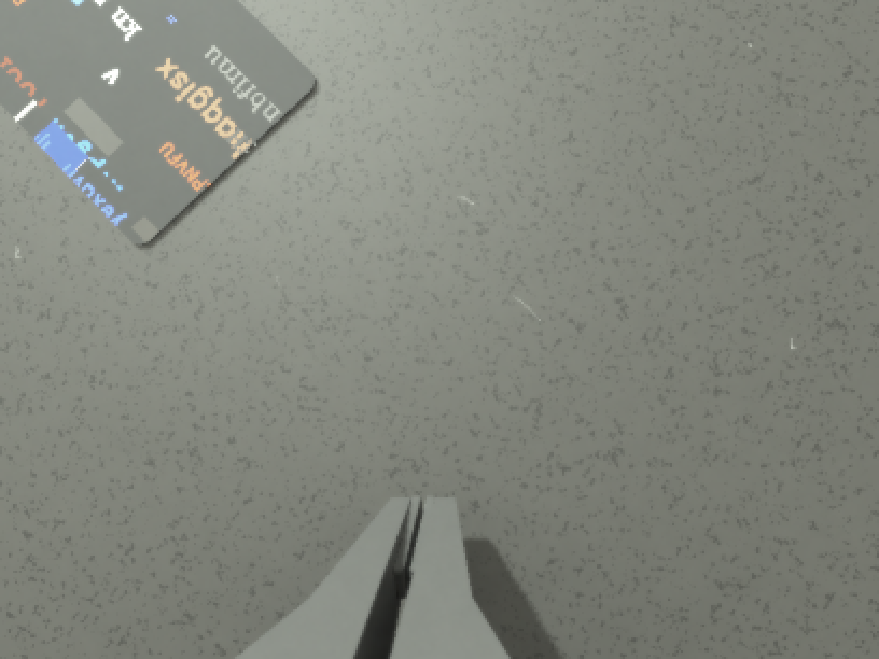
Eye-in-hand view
> The card on the left side of the tool? Write 1 for yes and 0 for no.
1
> Gripper needs to face the point at 651,265. What's the shift across and up/down? (Unit: centimetres) Round it.
Right: 5 cm / up: 4 cm.
> How far is it, along the gripper's heading, from the fingertips to the card? (Unit: centimetres) Round it.
About 6 cm.
> What vertical offset, in the gripper frame, lies between the card and the gripper's approach axis? (Unit: centimetres) Round it.
Up: 8 cm.
> Would lining up on the point at 220,136 mean heading right? Write 1 for yes and 0 for no.
0
> In the approach direction, what's the distance between the fingertips and the point at 220,136? (Unit: centimetres) Round it.
About 5 cm.
> depth from camera for the point at 447,489
(Unit: centimetres) Round it.
About 12 cm.
